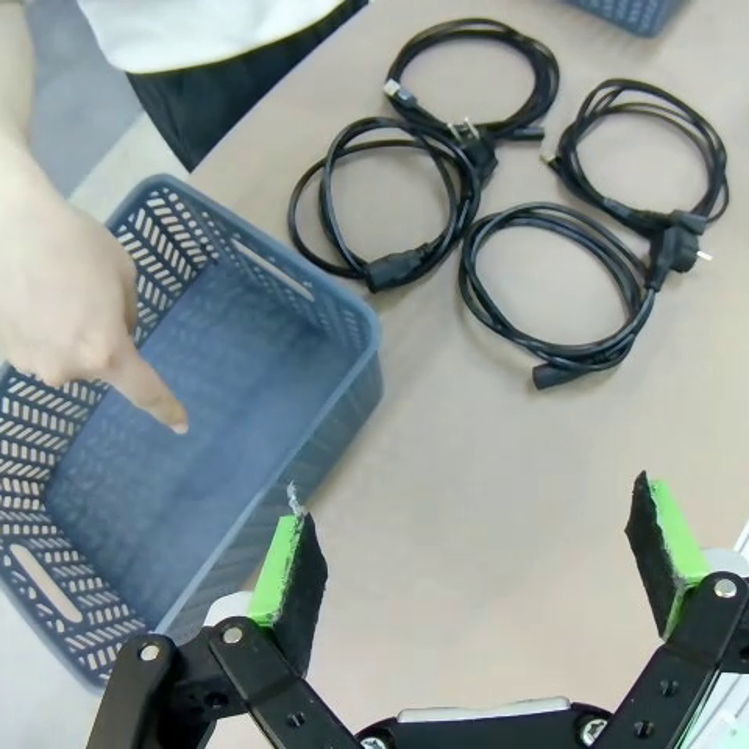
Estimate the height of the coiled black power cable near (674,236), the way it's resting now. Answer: 3.5 cm
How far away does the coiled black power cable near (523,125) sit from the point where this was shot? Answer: 48.1 cm
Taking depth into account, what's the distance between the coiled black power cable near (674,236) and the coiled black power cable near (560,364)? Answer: 15.1 cm
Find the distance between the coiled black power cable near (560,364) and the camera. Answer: 41.1 cm
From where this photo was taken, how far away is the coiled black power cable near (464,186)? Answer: 46.2 cm
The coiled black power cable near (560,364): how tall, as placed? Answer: 2.4 cm
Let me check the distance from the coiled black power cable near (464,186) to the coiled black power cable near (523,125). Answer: 9.7 cm
